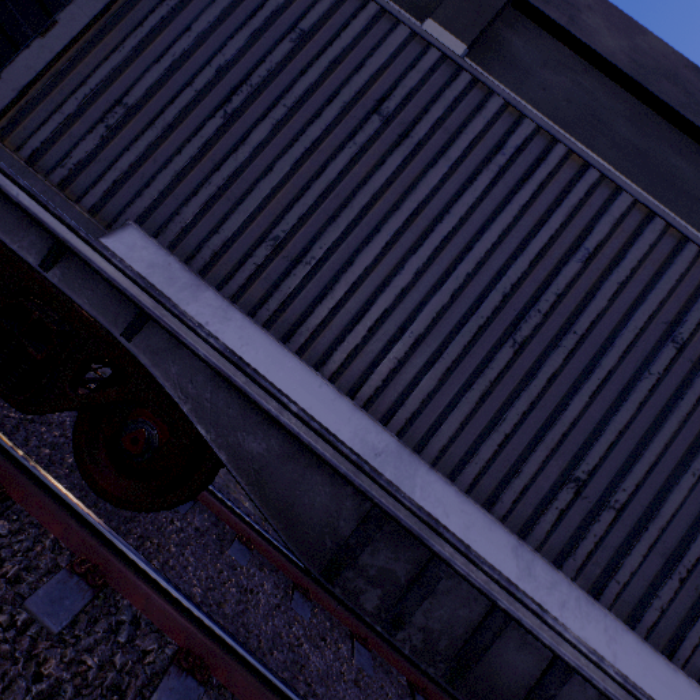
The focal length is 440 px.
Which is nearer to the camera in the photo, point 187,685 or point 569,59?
point 187,685

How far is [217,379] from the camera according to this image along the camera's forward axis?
268 cm

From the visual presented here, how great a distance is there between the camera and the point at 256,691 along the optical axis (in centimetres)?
245

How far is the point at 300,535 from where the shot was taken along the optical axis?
8.61 feet

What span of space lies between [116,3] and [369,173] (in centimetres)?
218

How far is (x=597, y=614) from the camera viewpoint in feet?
9.04

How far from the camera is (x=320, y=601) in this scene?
4480mm

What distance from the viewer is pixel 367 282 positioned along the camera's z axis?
296cm

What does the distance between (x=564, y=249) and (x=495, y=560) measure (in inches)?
82.0

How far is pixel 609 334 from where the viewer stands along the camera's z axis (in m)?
3.09

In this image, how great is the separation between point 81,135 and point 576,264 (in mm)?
3511

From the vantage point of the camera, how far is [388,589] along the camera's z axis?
264 cm

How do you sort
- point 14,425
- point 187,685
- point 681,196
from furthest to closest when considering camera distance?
point 681,196, point 14,425, point 187,685

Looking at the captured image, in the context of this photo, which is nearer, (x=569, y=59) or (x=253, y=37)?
(x=253, y=37)

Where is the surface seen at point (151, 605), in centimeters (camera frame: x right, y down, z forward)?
(-116, 148, 243)

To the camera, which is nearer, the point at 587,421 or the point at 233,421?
the point at 233,421

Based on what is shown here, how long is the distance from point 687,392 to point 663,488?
0.64 metres

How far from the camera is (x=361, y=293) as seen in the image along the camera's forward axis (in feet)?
9.68

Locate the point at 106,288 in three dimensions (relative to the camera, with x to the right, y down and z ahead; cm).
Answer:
(-156, -40, 267)

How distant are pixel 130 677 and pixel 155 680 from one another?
0.15m

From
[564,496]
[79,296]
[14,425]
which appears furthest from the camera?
[14,425]

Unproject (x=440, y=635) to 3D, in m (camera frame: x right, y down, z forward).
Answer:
(0.53, 1.71, 2.64)

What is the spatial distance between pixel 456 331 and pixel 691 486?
5.88 ft
